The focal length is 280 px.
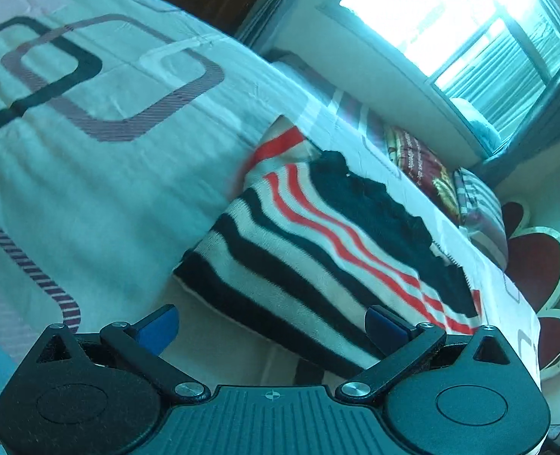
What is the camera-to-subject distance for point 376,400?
0.059 metres

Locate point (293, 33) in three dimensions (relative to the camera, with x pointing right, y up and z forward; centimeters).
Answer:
(9.4, 127.9, 154.4)

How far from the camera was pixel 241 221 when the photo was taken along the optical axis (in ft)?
0.643

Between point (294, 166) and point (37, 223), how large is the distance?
22.7 cm

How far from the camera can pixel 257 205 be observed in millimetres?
212

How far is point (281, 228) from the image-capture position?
21.7 centimetres

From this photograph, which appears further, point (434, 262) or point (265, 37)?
point (265, 37)

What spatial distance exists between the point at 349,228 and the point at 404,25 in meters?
2.038

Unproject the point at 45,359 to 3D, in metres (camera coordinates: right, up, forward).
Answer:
(-0.076, -0.041, 0.060)

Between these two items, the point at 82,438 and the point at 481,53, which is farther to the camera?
the point at 481,53

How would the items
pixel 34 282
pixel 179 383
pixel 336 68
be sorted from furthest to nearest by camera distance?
1. pixel 336 68
2. pixel 34 282
3. pixel 179 383

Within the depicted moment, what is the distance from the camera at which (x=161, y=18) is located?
0.357 metres

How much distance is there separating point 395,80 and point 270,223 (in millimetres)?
1872

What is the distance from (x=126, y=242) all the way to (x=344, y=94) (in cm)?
181.3

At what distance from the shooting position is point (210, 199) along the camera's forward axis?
0.769 ft

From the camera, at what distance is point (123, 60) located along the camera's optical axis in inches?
9.86

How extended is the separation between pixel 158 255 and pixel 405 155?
4.575 feet

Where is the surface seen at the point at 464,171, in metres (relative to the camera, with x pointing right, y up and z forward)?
(1.293, 0.409, 1.659)

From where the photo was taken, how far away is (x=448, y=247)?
468 millimetres

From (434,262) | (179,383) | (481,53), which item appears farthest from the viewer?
(481,53)

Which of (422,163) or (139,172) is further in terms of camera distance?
(422,163)

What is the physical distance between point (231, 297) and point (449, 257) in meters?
0.408

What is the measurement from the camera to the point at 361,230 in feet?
0.968
